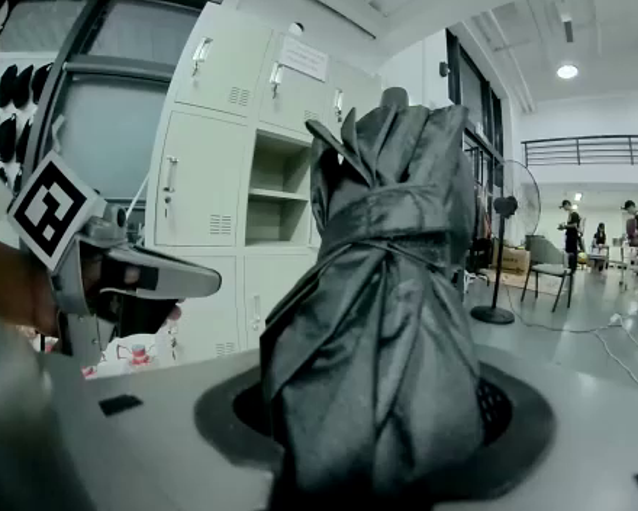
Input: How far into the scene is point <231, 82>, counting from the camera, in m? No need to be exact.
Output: approx. 0.64 meters
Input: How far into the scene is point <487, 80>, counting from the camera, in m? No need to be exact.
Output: approx. 3.27 meters
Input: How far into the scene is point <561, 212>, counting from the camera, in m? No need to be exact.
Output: approx. 3.04 meters
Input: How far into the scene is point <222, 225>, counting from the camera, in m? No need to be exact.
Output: approx. 0.73 meters
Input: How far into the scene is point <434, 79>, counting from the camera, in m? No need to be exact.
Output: approx. 1.86 meters
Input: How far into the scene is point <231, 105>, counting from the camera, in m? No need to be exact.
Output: approx. 0.66 meters
